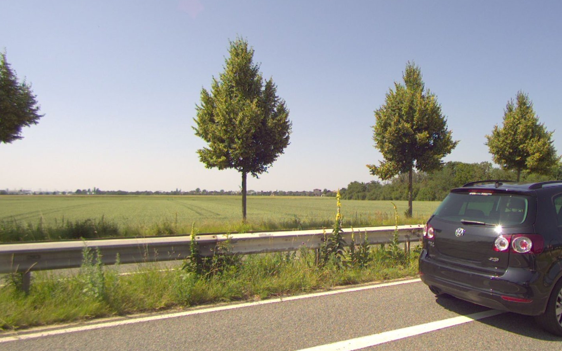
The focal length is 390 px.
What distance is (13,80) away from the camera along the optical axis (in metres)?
18.0

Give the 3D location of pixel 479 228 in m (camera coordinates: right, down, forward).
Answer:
(2.03, 0.52, 3.80)

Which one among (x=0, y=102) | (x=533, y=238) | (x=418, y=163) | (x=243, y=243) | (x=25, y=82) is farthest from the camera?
(x=418, y=163)

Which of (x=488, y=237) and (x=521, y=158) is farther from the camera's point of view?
(x=521, y=158)

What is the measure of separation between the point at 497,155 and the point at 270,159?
21.3 m

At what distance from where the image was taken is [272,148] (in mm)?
21616

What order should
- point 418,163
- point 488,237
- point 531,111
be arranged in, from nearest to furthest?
1. point 488,237
2. point 418,163
3. point 531,111

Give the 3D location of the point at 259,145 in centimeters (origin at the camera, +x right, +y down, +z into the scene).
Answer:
(-115, -155, 2107)

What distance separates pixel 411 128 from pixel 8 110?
22.0 m

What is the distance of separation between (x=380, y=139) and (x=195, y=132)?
533 inches

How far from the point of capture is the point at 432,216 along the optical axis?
4405 millimetres

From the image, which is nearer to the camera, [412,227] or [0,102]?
[412,227]

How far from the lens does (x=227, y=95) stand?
22.1m

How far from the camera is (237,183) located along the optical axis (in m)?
22.0

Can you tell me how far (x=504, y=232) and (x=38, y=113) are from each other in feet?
63.5

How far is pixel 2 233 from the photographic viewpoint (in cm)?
1497

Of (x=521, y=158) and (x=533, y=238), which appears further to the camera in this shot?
(x=521, y=158)

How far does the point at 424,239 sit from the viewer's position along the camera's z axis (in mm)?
4307

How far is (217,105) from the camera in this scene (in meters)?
19.6

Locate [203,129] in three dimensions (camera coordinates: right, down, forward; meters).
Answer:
(-4.02, -2.33, 20.92)

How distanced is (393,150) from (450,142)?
148 inches

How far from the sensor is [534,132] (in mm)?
30830

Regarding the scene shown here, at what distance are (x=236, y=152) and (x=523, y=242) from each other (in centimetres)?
1671
